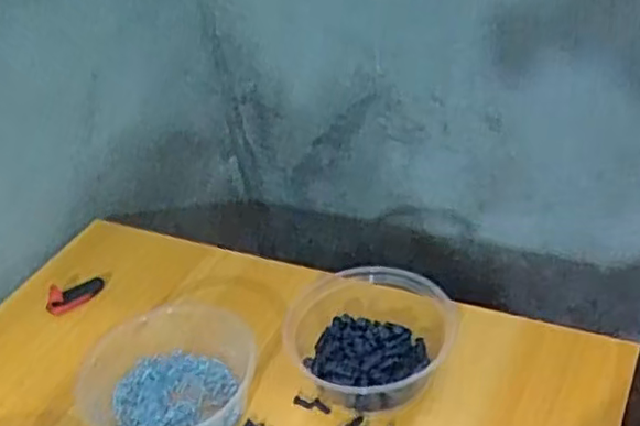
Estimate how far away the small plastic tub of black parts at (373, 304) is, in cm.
59.9
